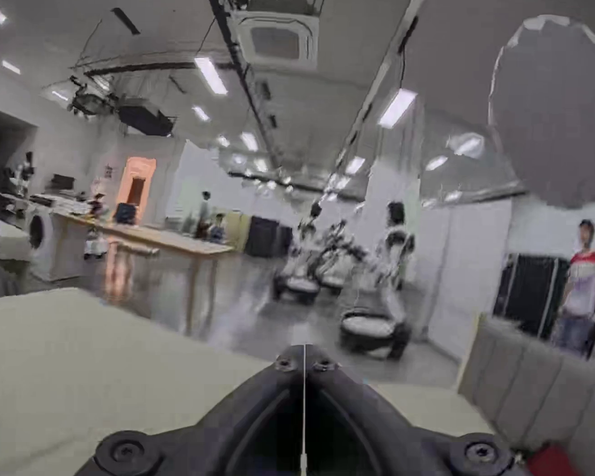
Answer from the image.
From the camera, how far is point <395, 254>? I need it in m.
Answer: About 2.259m.
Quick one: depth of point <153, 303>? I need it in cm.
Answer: That's 241.3cm.
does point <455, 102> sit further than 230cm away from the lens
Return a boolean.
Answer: True
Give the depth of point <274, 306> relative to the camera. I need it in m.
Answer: It's 3.509m away.
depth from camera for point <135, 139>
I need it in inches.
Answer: Roughly 260.3in from the viewpoint.
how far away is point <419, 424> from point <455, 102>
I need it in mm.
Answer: Around 6667mm.
